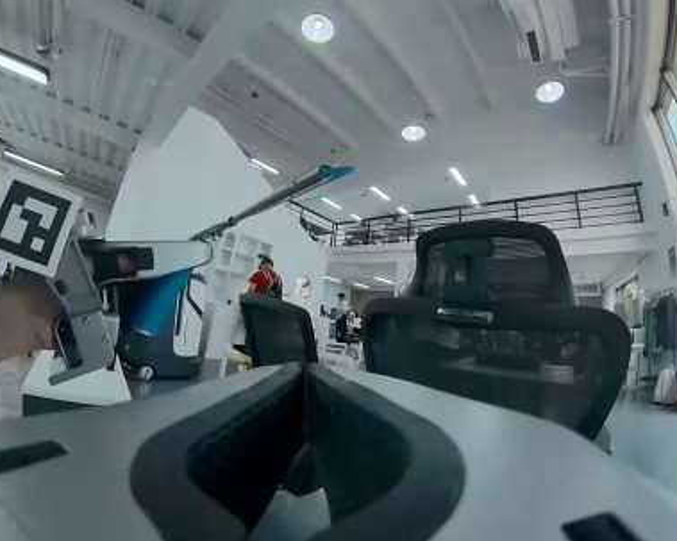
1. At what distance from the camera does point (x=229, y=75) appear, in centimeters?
The depth is 439 centimeters.
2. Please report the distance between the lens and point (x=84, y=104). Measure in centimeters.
The camera is 184 centimeters from point (x=84, y=104).
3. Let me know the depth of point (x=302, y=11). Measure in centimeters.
I'd say 332 centimeters.
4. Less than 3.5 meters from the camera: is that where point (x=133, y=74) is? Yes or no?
yes
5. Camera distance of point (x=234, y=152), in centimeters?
395 centimeters, roughly.
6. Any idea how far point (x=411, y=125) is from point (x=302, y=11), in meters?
Just about 3.16 meters.
